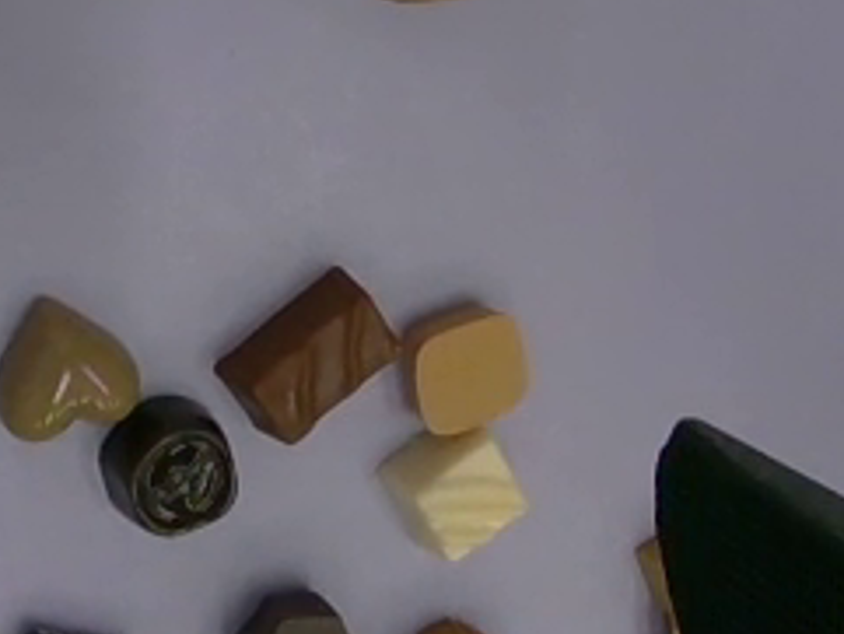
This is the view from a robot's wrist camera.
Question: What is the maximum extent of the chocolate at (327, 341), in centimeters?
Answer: 3.4 cm

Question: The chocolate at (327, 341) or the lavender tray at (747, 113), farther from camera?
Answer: The lavender tray

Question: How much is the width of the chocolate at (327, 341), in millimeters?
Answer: 22 mm

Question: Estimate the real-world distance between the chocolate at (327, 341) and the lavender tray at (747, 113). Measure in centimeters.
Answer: 12.4 cm

